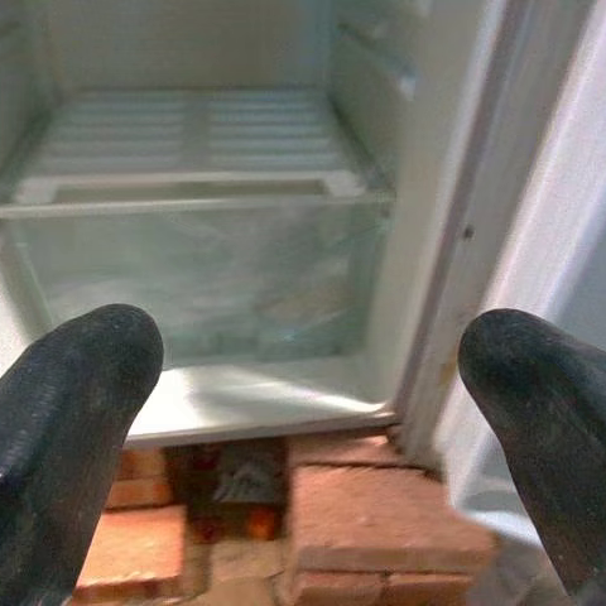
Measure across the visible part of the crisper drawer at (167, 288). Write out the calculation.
Real size ≈ 35.9 cm
Opposite edges: (36, 295), (373, 278)
Size in pixels = √((373 - 36)² + (295 - 278)²) = 337 px
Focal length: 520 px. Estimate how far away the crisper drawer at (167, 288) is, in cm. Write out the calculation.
Depth = focal length × real size / size in pixels = 520 × 35.9 / 337 = 55.4 cm
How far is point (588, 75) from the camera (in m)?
0.261
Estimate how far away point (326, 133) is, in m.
0.551
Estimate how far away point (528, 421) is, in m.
0.081
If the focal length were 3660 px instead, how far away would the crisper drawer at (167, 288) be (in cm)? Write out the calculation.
Depth = focal length × real size / size in pixels = 3660 × 35.9 / 337 = 389.9 cm
